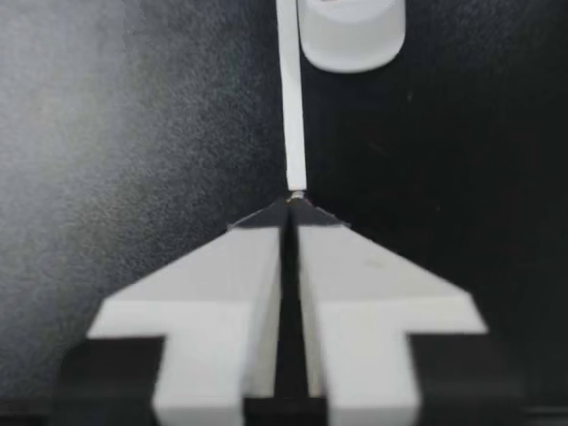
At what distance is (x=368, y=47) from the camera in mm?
252

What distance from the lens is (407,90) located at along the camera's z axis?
26.6 centimetres

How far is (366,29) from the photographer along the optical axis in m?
0.25

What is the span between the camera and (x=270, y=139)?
0.27 metres

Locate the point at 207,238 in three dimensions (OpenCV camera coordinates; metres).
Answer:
(-0.036, 0.008, 0.278)

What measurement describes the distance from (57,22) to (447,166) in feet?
0.65

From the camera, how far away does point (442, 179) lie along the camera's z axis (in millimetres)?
269

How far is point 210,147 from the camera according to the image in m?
0.27

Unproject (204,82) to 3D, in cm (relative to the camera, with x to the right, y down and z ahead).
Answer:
(-3.7, -6.7, 27.1)

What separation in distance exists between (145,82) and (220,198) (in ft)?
0.22

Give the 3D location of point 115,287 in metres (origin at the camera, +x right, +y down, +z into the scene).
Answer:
(-0.083, 0.033, 0.283)

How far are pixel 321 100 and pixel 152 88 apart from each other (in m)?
0.08

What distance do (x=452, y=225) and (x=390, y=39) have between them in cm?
9.2

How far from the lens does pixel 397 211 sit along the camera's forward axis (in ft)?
0.89

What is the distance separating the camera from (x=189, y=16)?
0.27 m

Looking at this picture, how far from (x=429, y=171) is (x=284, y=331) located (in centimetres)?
10.5

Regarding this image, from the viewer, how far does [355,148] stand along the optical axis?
27.0 centimetres

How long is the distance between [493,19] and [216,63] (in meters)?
0.13
